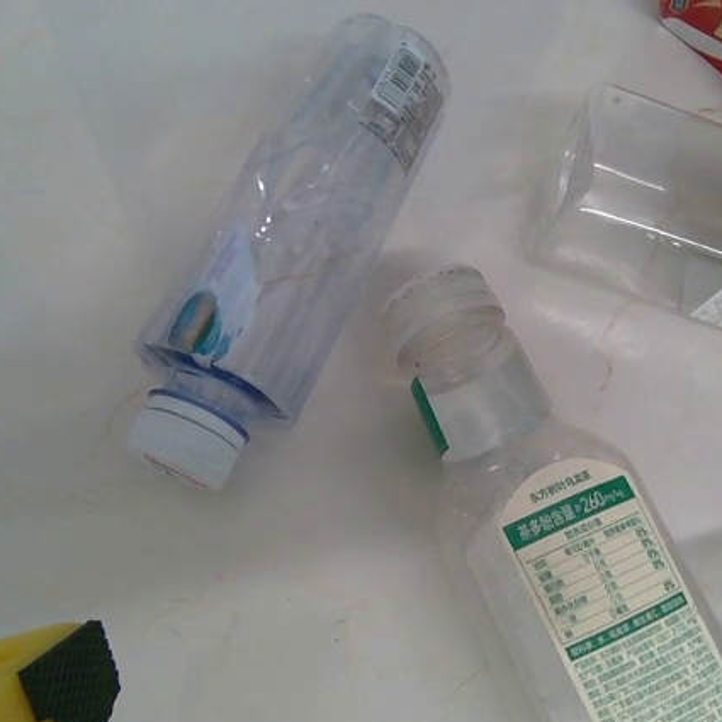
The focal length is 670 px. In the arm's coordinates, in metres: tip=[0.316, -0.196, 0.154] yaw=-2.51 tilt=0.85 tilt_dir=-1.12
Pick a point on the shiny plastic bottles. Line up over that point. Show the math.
Shiny plastic bottles: at (291, 223)
Spot straight below the gripper: (357, 665)
Gap right in the picture ≈ -0.030 m
Gap up in the picture ≈ 0.133 m
Picture right, in the arm's axes = (cos(yaw), sin(yaw)) = (cos(-2.51), sin(-2.51)) = (-0.807, -0.590)
Picture up, in the arm's axes = (-sin(yaw), cos(yaw)) = (0.590, -0.807)
Move = gap right × picture right + gap up × picture up = -0.030 × (-0.807, -0.590) + 0.133 × (0.590, -0.807) = (0.103, -0.090) m
Target = tip + move = (0.316, -0.196) + (0.103, -0.090) = (0.419, -0.286) m
Distance to move = √(0.103² + (-0.090)²) = 0.137 m
Lined up before moving (within 0.02 m)? 0.137 ≥ 0.02, so no
